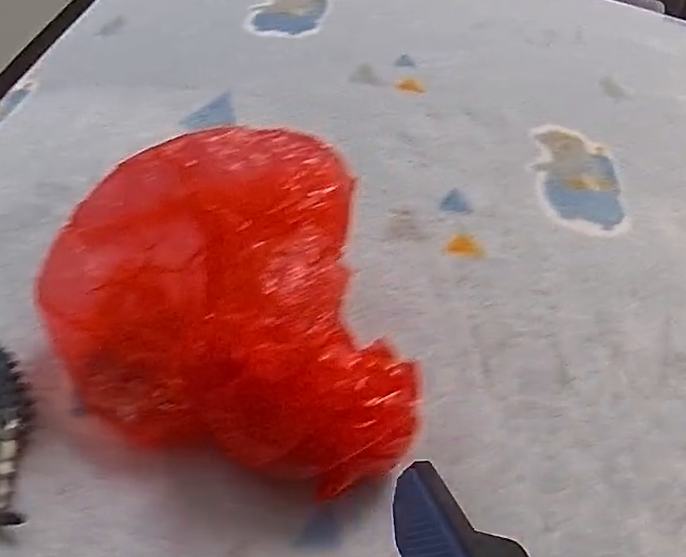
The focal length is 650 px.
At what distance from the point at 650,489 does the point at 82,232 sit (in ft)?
0.751

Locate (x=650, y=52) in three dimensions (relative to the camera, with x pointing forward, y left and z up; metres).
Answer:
(0.464, -0.257, 0.180)

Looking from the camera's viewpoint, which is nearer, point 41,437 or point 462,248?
point 41,437

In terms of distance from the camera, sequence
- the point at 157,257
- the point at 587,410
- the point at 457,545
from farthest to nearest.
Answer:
the point at 587,410, the point at 157,257, the point at 457,545

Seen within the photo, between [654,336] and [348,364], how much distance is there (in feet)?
0.521

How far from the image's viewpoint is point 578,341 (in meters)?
0.263

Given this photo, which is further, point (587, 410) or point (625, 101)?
point (625, 101)

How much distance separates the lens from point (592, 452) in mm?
228

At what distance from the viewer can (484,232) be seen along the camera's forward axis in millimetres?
301

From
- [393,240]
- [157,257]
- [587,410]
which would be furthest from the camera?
[393,240]

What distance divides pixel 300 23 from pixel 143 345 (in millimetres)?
306

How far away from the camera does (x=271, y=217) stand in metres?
0.205

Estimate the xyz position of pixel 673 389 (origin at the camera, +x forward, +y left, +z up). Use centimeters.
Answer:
(25.1, -14.4, -4.3)

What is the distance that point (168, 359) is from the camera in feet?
0.654

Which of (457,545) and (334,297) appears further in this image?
(334,297)

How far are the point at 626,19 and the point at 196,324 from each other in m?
0.498

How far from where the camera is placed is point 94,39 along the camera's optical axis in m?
0.409

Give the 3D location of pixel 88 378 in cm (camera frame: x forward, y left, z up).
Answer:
(21.0, 8.7, -3.4)

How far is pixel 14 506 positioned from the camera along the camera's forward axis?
19.0cm

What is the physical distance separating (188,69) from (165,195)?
20.8cm

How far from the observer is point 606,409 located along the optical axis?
0.791 feet

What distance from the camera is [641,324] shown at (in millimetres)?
272
